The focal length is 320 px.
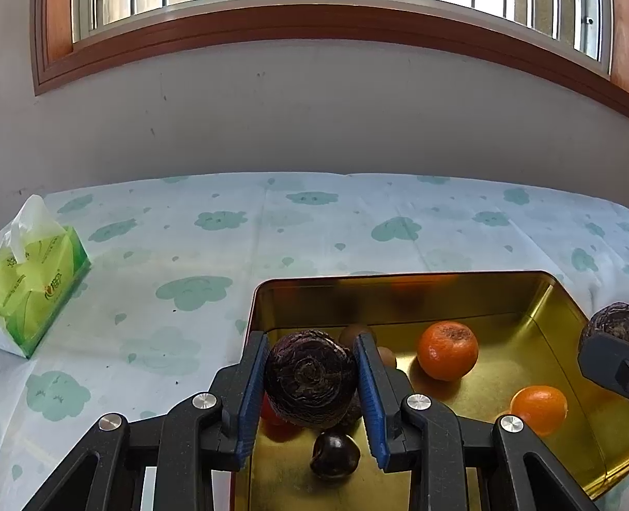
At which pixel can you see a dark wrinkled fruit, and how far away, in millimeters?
(311, 382), 100 millimeters

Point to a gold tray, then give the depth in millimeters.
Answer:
[392, 282], 210 millimeters

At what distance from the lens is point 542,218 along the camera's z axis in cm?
39.8

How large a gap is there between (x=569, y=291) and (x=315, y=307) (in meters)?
0.27

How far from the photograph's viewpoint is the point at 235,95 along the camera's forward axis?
52.0 cm

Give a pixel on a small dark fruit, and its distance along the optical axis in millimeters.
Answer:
(335, 455), 135 millimeters

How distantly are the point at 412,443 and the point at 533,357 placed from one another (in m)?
0.20

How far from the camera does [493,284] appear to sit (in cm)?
21.6

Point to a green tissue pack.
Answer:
(30, 291)

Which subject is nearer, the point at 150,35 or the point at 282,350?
the point at 282,350

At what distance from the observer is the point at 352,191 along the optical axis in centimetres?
43.0

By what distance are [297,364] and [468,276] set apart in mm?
161

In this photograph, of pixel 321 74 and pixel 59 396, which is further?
pixel 321 74

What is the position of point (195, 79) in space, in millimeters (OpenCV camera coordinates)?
(-220, -330, 498)

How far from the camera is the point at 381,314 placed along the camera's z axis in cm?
22.6

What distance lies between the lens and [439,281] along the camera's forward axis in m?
0.21

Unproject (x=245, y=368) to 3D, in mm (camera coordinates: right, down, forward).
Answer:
(-22, 36, 94)

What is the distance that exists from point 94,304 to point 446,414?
0.970ft

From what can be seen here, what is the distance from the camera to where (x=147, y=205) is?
0.40m

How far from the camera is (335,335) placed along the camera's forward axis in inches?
8.81

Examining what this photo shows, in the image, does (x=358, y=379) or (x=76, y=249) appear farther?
(x=76, y=249)
